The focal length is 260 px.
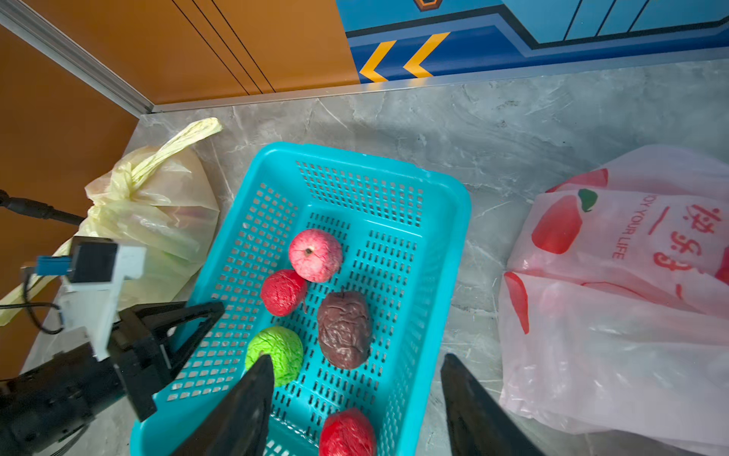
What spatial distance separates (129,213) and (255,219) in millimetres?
215

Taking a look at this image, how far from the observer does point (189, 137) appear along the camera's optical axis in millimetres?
382

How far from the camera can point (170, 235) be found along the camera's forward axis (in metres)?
0.409

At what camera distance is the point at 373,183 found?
302mm

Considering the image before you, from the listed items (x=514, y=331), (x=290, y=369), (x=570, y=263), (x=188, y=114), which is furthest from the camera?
(x=188, y=114)

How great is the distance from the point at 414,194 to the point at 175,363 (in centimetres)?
29.7

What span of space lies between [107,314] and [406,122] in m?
0.427

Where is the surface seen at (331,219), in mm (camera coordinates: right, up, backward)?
(-41, 7, -398)

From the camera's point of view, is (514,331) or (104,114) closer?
(514,331)

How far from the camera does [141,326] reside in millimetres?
236

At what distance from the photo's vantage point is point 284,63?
50.6 cm

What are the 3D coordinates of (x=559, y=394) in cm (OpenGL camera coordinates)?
(14.8, -11.6, -18.7)

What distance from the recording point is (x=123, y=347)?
0.705 ft

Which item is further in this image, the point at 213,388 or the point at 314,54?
the point at 314,54

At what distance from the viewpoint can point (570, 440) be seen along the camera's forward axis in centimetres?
24.9

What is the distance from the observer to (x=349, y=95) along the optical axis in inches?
19.04

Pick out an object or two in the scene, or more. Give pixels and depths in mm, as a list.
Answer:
- knot (118, 190): 377 mm

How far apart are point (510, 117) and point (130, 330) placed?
511 millimetres
